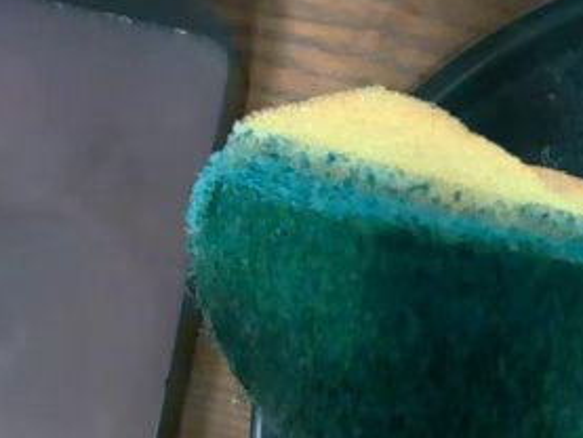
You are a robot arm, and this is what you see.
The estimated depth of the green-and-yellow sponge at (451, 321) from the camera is 5.6 centimeters.
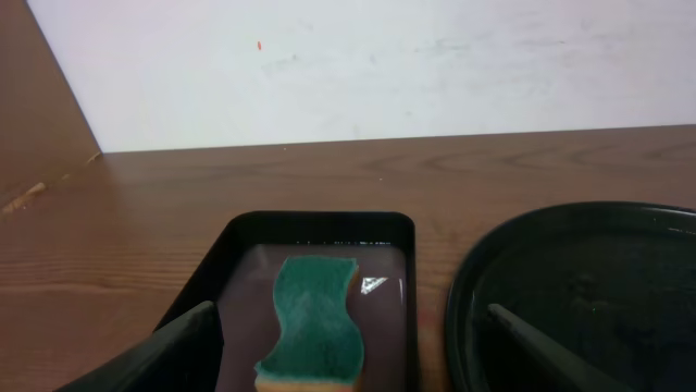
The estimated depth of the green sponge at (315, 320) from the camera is 26.4 centimeters.
